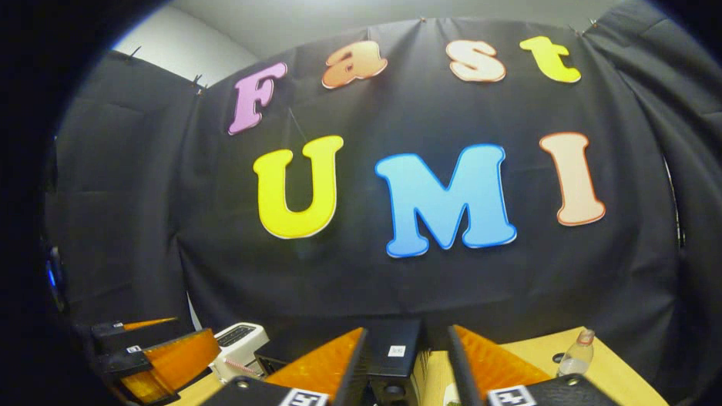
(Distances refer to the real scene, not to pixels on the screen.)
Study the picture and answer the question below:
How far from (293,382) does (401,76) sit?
844 mm

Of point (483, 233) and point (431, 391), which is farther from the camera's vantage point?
point (483, 233)

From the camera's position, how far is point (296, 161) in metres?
0.74

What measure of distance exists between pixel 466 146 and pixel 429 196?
18.9cm

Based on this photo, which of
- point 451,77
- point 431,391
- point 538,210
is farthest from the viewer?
point 451,77

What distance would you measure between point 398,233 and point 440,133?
33.2 centimetres

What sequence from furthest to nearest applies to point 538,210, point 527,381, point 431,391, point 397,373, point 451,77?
point 451,77, point 538,210, point 431,391, point 397,373, point 527,381

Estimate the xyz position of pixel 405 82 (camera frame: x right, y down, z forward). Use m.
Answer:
(0.122, -0.435, 0.692)

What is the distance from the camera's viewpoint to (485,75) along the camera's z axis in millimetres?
627

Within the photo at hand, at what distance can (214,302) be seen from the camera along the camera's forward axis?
0.72 m

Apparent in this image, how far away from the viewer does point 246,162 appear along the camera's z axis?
2.575 ft

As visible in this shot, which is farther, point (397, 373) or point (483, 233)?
point (483, 233)

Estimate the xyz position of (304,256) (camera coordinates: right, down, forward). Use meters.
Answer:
(-0.171, 0.174, 0.708)

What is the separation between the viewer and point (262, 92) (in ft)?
2.72

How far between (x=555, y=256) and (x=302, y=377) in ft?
2.30

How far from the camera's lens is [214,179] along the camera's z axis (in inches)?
30.88

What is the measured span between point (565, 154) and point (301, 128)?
0.81 meters

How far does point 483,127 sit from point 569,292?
60.7 centimetres

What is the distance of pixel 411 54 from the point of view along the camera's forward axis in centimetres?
71.1

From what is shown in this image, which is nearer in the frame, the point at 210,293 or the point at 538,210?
the point at 538,210

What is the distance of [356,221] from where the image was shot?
0.68 meters

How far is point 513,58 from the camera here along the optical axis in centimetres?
61.0

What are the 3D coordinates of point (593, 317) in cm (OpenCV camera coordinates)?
(72.0, 40.0, 43.3)
